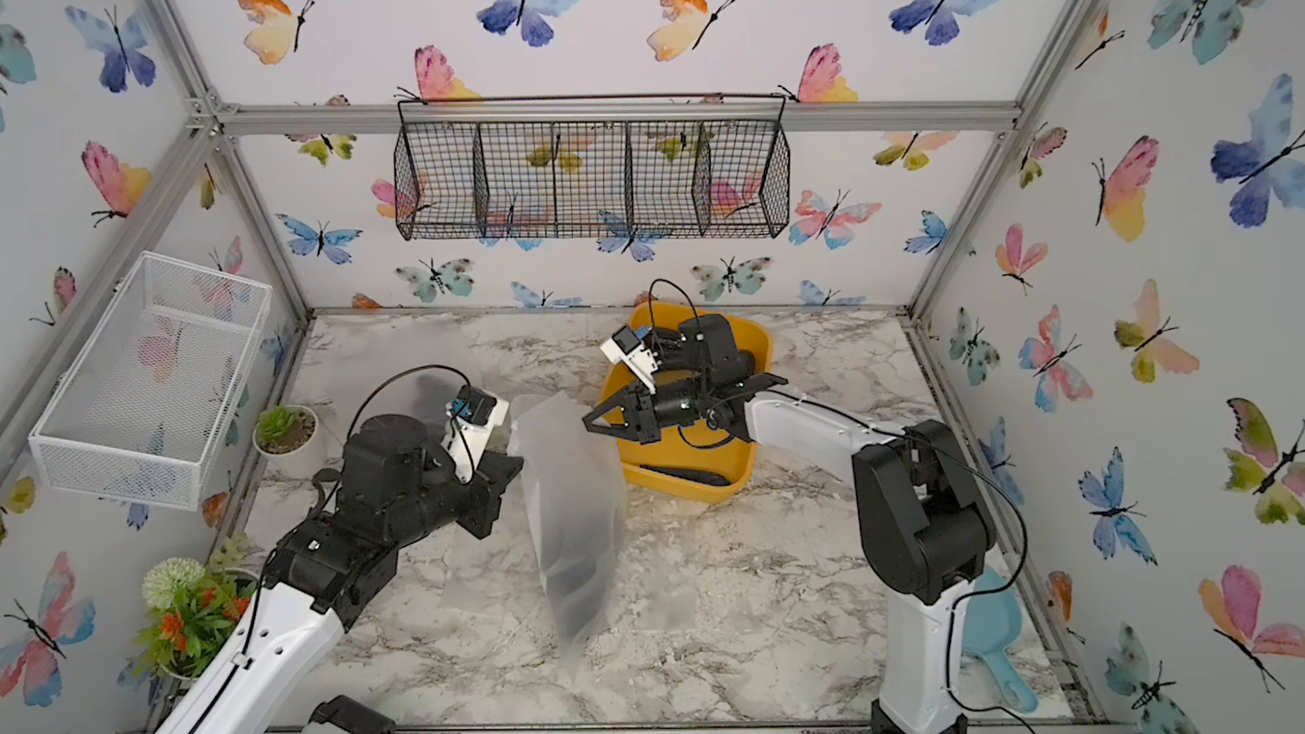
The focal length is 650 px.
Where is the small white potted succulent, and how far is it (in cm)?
(282, 436), 94.7 cm
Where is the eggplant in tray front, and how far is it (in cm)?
(715, 480), 96.1 cm
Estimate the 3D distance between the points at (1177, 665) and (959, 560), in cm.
46.0
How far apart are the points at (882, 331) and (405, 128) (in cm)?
90.4
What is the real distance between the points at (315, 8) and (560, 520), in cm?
73.6
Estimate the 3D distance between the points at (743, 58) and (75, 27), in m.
0.824
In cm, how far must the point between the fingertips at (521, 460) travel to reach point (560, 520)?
9.9
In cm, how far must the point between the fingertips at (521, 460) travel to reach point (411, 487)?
18.5
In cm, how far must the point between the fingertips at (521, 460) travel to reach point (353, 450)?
23.9
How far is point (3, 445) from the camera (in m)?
0.578
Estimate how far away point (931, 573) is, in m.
0.531
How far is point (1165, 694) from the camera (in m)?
0.746
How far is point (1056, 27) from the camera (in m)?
0.864
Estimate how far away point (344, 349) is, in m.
1.181
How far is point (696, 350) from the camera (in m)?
0.797
